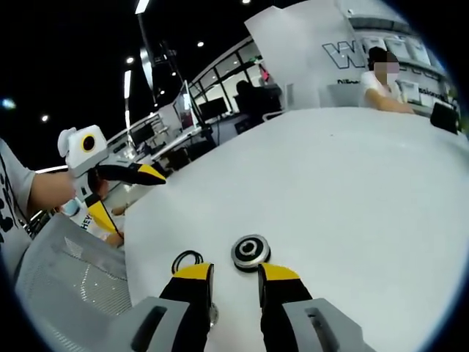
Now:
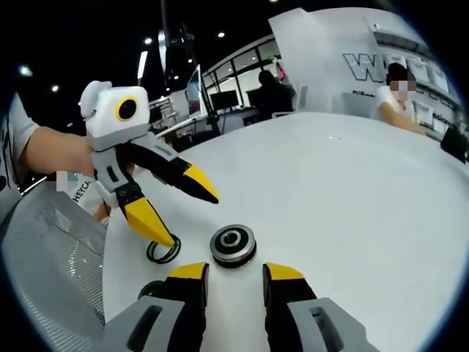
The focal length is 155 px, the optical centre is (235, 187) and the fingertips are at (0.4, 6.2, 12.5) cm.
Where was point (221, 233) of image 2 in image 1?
[239, 244]
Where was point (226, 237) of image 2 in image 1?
[244, 247]
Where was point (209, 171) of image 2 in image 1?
[209, 184]
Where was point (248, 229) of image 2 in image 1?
[262, 238]
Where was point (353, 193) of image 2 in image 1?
[349, 188]
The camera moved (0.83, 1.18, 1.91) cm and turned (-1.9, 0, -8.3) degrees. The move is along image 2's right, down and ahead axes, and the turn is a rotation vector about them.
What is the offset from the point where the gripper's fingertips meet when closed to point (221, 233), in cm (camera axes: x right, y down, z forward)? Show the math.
In image 1: (239, 244)
Lens distortion: small
With the camera's turn undone = (239, 244) rotated by (1.9, 0, 8.3) degrees = (231, 238)
Parallax in x = 231 − 221 = 10 px
Pixels from centre = 231 − 235 = -4 px
Depth = (focal length × move right − pixels from centre × move ahead) ÷ parallax = (155 × 0.83 − (-4) × 1.91) ÷ 10 = (128.65 − (-7.64)) ÷ 10 = 136.29 ÷ 10 = 13.6 cm
Right of the camera = (x − centre x) × depth ÷ focal length = (221 − 235) × 13.6 ÷ 155 = -1.2 cm
Down from the camera = (y − centre y) × depth ÷ focal length = (233 − 187) × 13.6 ÷ 155 = 4.0 cm
Offset = (right, down, depth) − fingertips = (-1.2, 4.0, 13.6) − (0.4, 6.2, 12.5) = (-1.6, -2.2, 1.1) cm
Between the fingers? no
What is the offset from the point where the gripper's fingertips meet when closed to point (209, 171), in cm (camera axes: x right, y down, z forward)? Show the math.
In image 1: (209, 184)
Lens distortion: small
With the camera's turn undone = (209, 184) rotated by (1.9, 0, 8.3) degrees = (210, 175)
Parallax in y = 175 − 171 = 4 px, too small to triangulate
Depth ≈ 33.5 cm
Right of the camera ≈ -5.8 cm
Down from the camera ≈ -3.5 cm
Offset = (right, down, depth) − fingertips = (-5.8, -3.5, 33.5) − (0.4, 6.2, 12.5) = (-6.2, -9.7, 21.0) cm
Between the fingers? no
